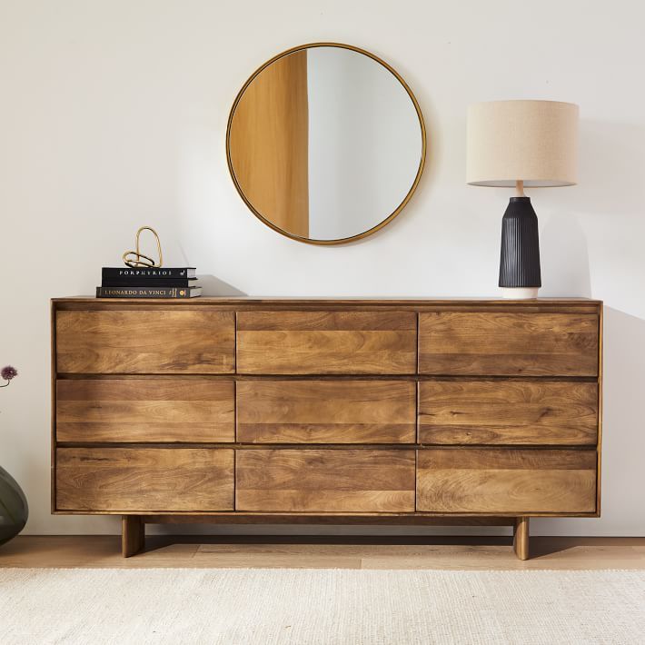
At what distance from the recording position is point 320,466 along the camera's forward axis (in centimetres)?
242

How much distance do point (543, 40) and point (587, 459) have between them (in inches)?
58.3

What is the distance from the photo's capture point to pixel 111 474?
7.99 feet

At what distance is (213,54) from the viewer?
270 cm

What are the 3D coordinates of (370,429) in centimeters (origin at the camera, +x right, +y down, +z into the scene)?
(15, 35, 242)

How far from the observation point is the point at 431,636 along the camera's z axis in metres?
2.00

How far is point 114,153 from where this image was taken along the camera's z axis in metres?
2.73

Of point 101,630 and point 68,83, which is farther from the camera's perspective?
point 68,83

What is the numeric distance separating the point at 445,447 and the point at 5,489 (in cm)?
150

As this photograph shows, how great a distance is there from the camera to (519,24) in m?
2.68

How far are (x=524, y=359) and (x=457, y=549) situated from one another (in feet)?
2.46

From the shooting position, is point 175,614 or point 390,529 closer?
point 175,614

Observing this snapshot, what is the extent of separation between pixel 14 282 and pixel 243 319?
0.95 meters

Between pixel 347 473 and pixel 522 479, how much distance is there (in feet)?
1.86

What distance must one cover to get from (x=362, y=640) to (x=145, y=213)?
5.41 ft

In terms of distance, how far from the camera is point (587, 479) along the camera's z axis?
2.42 m

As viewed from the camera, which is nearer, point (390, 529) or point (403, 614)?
point (403, 614)

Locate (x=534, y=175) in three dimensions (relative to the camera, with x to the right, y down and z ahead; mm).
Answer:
(685, -474, 2410)

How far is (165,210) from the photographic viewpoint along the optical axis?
2.75 m

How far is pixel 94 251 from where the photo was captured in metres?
2.75

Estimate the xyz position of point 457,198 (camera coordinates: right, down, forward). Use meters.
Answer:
(0.49, -0.45, 2.74)
